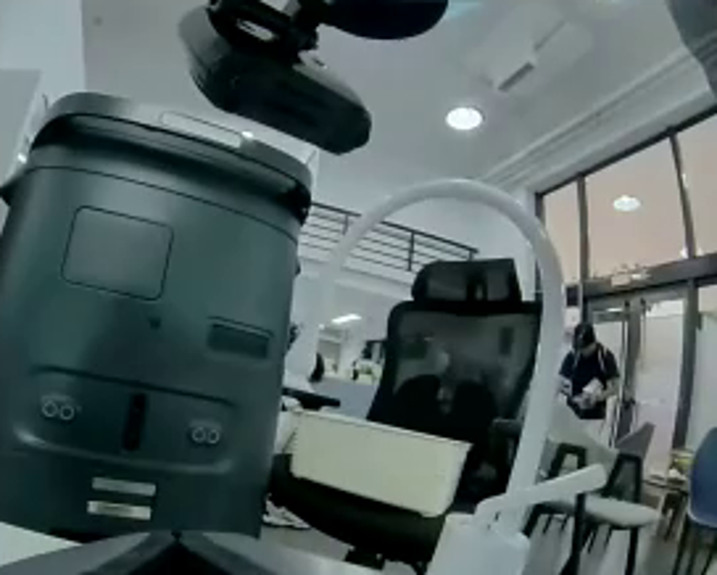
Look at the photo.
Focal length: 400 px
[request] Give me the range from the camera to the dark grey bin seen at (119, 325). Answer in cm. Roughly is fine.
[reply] ~49cm
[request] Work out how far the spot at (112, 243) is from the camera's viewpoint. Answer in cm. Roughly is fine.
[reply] ~50cm
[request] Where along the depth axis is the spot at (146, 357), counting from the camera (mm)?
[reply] ~504mm
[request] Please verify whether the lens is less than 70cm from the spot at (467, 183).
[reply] yes
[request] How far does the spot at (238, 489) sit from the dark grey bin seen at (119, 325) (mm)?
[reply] ~333mm
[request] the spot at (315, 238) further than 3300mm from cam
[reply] yes
